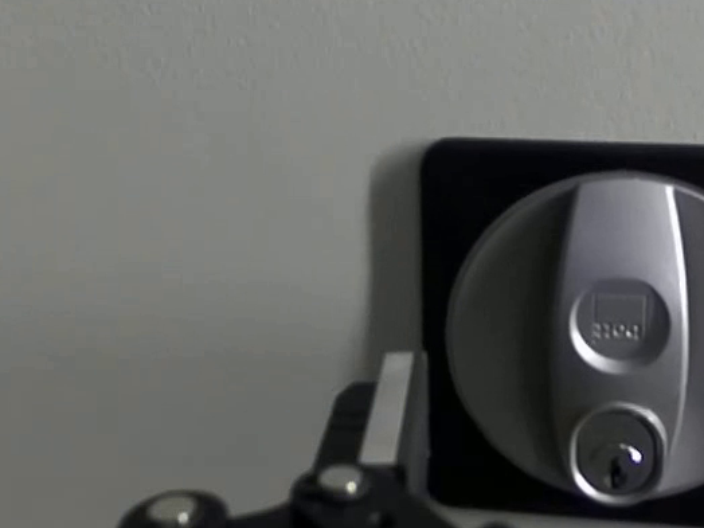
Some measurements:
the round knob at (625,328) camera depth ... 19.0 centimeters.
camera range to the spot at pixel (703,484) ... 20.3 centimeters.
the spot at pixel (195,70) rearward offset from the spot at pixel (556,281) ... 3.2 centimeters.
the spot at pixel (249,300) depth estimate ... 23.1 centimeters.
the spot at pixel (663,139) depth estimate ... 19.3 centimeters.
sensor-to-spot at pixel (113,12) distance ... 23.0 centimeters.
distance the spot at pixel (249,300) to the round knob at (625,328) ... 9.2 centimeters.
